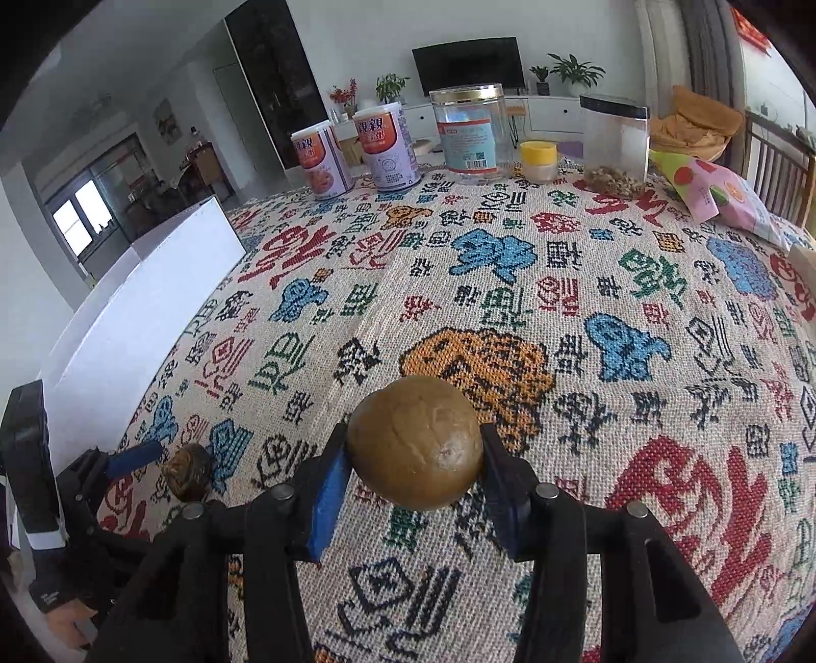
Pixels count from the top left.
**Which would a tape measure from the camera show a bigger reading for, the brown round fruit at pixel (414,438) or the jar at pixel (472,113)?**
the jar

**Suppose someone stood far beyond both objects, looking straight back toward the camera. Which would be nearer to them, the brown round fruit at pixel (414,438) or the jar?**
the jar

